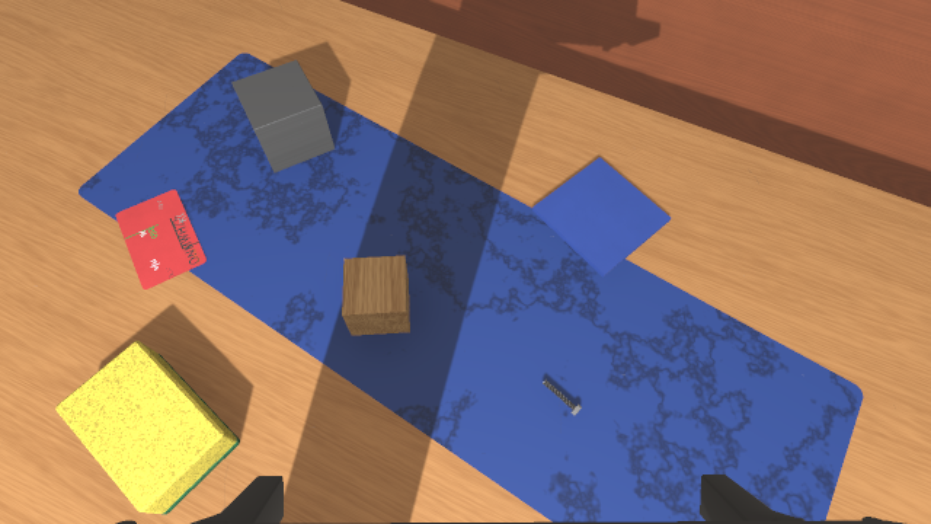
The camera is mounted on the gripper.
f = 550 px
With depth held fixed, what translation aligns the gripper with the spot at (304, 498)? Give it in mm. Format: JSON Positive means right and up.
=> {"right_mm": -113, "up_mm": -133}
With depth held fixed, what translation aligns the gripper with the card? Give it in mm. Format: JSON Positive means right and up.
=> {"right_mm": -261, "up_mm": 44}
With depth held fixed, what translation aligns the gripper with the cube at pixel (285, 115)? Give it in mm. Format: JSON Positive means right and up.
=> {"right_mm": -150, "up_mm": 149}
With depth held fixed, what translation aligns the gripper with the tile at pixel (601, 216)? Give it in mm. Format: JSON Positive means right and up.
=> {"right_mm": 124, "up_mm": 64}
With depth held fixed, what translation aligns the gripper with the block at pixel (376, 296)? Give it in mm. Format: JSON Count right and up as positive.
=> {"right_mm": -66, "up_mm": 5}
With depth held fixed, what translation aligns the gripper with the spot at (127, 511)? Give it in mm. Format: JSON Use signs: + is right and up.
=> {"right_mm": -234, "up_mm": -139}
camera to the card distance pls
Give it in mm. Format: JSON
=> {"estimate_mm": 475}
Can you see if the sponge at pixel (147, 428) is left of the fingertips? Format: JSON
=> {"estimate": true}
